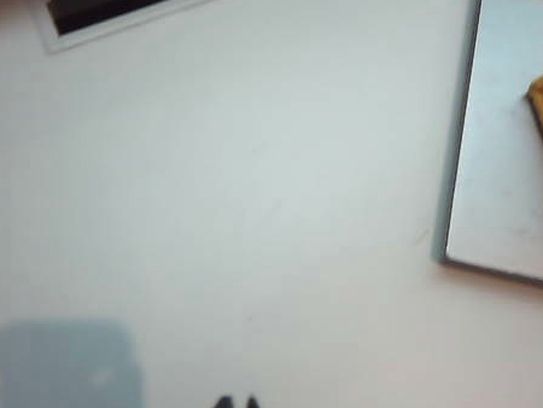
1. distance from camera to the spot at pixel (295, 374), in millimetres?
I'd estimate 362 millimetres.
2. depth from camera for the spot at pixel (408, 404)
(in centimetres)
35.4 centimetres.
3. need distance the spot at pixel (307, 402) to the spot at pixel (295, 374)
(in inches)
Somewhere around 0.7 inches.
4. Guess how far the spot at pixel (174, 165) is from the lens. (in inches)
Roughly 16.3 inches from the viewpoint.
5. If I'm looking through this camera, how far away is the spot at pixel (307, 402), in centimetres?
About 35.6 centimetres.
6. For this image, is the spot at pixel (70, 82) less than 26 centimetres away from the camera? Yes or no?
No
